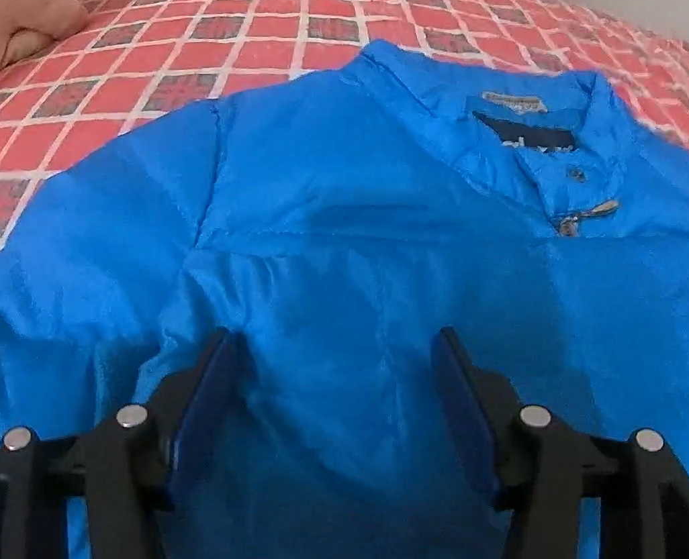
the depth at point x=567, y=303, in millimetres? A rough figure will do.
Approx. 138 mm
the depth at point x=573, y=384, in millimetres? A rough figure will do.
Approx. 121 mm
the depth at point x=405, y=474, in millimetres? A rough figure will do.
Approx. 107 mm
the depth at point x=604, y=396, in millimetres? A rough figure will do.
Approx. 119 mm
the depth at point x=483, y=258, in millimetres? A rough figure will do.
Approx. 149 mm
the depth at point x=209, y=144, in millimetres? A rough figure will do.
Approx. 168 mm
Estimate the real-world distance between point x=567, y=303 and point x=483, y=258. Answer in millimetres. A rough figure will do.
Approx. 37 mm
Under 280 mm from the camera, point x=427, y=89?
Yes
